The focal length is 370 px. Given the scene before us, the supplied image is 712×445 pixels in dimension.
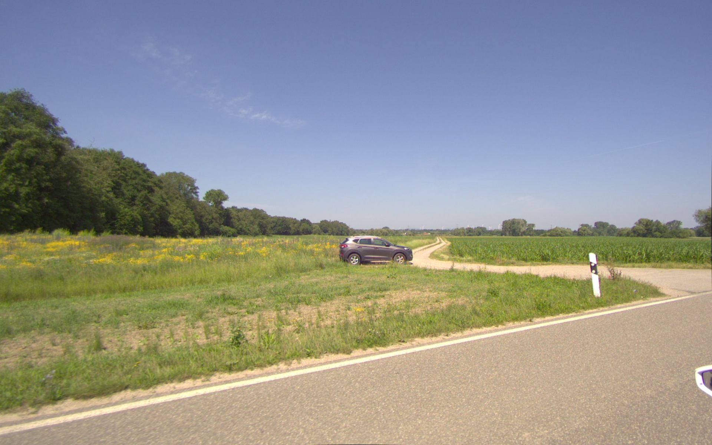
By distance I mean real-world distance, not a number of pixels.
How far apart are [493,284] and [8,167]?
7085 centimetres

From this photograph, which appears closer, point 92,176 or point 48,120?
point 48,120

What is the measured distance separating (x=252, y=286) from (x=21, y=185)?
6349 cm

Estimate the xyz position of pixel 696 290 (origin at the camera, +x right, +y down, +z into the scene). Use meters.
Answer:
(8.35, 1.56, 9.03)

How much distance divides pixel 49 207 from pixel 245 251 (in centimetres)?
6176

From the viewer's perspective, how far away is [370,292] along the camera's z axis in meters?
11.4

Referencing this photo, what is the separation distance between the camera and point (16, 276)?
489 inches

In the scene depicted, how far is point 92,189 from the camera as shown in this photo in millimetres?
73721

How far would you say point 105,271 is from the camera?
1405 cm

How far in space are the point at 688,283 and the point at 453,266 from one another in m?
8.03

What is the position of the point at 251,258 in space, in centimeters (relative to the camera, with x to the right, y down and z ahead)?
(-565, 166, 1921)

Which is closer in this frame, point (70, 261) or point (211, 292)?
point (211, 292)

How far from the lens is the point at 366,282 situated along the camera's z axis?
13719 millimetres

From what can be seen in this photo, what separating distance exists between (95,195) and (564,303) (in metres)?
88.2

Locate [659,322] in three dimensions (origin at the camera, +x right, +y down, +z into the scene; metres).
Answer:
(4.90, 1.52, 5.94)

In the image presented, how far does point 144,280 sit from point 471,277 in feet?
40.7

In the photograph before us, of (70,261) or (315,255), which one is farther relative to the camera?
(315,255)

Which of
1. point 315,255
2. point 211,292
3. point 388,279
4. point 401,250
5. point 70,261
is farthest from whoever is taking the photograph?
point 401,250

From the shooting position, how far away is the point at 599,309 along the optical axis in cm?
683

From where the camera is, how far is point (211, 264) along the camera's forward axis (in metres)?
16.6

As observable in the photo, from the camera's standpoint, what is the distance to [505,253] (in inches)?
1092

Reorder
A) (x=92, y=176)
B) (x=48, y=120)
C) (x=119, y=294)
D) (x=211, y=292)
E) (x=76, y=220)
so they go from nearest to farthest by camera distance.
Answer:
(x=211, y=292), (x=119, y=294), (x=48, y=120), (x=76, y=220), (x=92, y=176)

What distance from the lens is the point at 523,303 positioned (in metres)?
6.98
